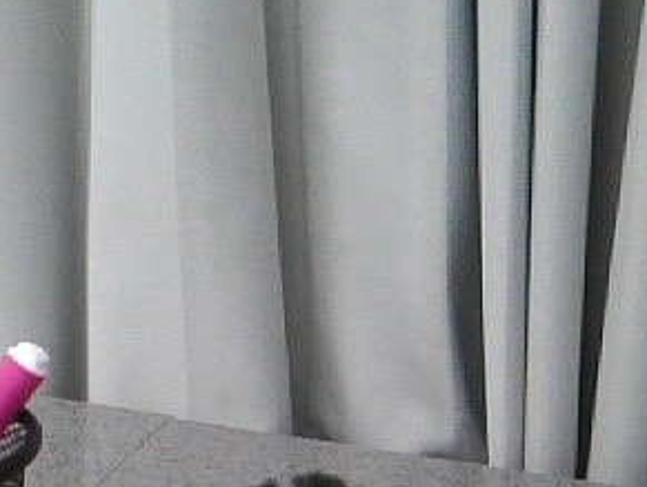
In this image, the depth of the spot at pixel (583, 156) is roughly 594 mm.
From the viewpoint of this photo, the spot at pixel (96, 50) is 638 mm away.
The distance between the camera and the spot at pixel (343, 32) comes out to 629 mm.
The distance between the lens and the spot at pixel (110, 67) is 634 mm.
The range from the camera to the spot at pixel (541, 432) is 625 mm.
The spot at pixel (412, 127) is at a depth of 625 mm.
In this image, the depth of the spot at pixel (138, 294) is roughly 649 mm.
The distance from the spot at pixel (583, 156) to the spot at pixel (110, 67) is 273 mm.
